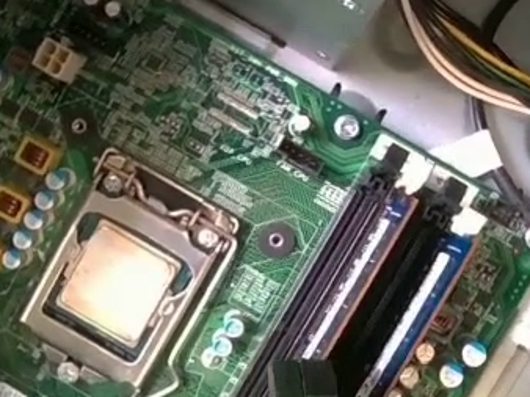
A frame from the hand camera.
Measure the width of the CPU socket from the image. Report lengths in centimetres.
Best guess: 5.1 centimeters.
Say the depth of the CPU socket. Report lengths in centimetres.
That's 20.1 centimeters.
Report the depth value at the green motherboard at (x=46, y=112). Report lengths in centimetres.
Its depth is about 20.5 centimeters.
